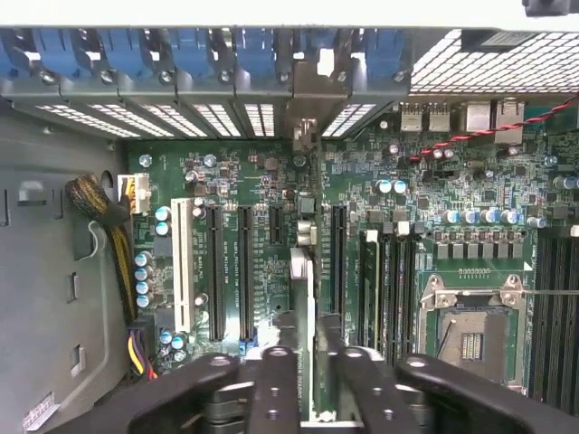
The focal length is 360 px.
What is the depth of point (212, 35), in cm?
10.7
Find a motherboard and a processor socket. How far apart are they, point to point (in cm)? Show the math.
Motherboard: pixel (272, 181), depth: about 23.4 cm
Processor socket: pixel (471, 334), depth: about 24.5 cm
Offset across the image: about 17.3 cm
Depth offset = 24.5 - 23.4 = 1.1 cm
Distance = sqrt(offset across the image^2 + depth offset^2) = sqrt(17.3^2 + 1.1^2) = 17.3 cm
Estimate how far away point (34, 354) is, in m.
0.15
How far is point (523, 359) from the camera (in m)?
0.25
